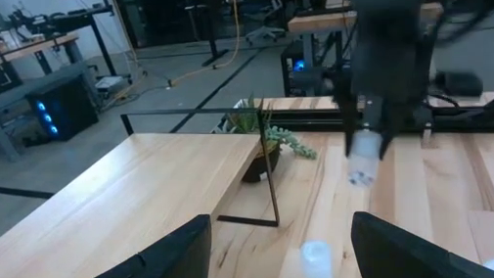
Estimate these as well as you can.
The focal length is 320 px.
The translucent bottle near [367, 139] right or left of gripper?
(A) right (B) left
(A) right

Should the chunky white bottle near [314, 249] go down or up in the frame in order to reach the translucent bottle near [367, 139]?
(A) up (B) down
(A) up

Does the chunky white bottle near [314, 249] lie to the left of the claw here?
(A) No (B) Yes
(A) No

